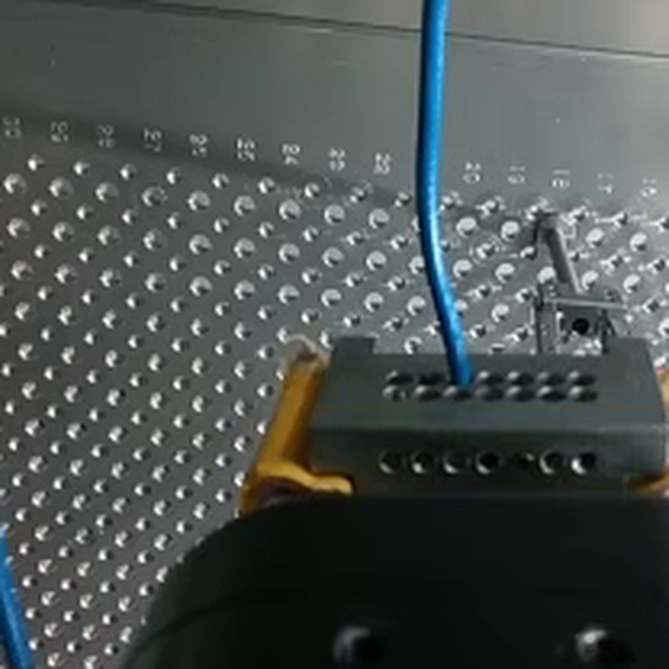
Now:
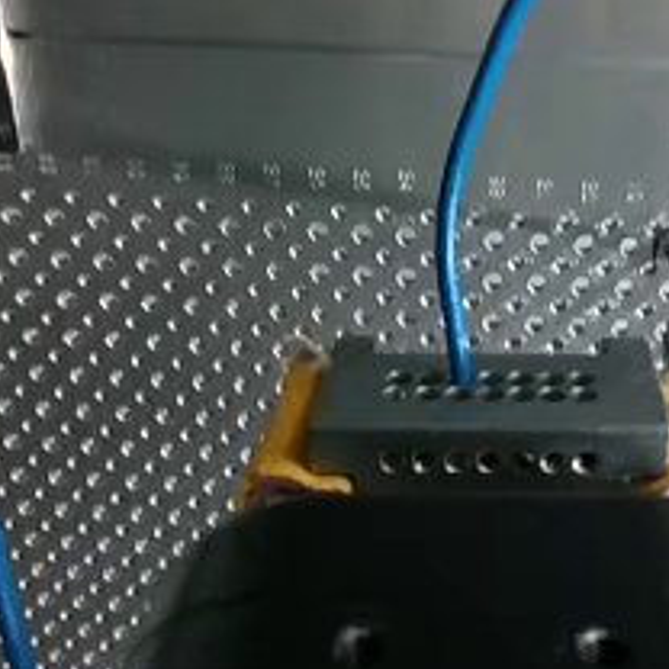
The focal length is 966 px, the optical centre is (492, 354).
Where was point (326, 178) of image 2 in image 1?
[208, 146]
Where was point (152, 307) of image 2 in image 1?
[23, 274]
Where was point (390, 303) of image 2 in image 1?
[271, 279]
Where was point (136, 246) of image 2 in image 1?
[9, 208]
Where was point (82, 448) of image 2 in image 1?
out of view
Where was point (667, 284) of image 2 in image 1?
[546, 269]
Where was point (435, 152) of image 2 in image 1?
[320, 125]
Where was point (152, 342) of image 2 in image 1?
[23, 312]
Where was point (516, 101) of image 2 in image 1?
[402, 79]
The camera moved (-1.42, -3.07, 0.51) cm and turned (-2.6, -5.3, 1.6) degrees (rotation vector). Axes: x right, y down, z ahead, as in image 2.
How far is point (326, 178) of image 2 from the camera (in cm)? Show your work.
In image 1: (208, 146)
Lens distortion: small
Without the rotation = (208, 146) rotated by (2.6, 5.3, -1.6) degrees = (294, 112)
Parallax in y = 112 - 178 = -66 px
Pixels from centre = 112 - 354 = -242 px
Depth = (focal length · move down - pixels from centre · move ahead) / parallax = (966 · (-3.07) - (-242) · 0.51) / (-66) = (-2965.62 - (-123.42)) / (-66) = -2842.2 / (-66) = 43.1 cm
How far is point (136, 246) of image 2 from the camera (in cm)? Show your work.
In image 1: (9, 208)
Lens distortion: small
Without the rotation = (9, 208) rotated by (2.6, 5.3, -1.6) degrees = (109, 182)
Parallax in y = 182 - 246 = -64 px
Pixels from centre = 182 - 354 = -172 px
Depth = (focal length · move down - pixels from centre · move ahead) / parallax = (966 · (-3.07) - (-172) · 0.51) / (-64) = (-2965.62 - (-87.72)) / (-64) = -2877.9 / (-64) = 45.0 cm
